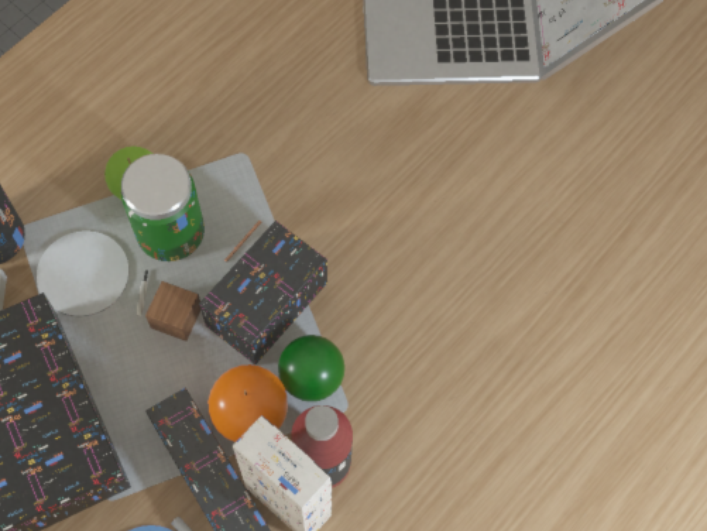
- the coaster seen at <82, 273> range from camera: 132 centimeters.
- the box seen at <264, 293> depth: 124 centimeters.
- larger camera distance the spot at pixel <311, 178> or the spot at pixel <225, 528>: The spot at pixel <311, 178>.
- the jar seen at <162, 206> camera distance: 122 centimeters.
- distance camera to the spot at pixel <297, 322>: 131 centimeters.
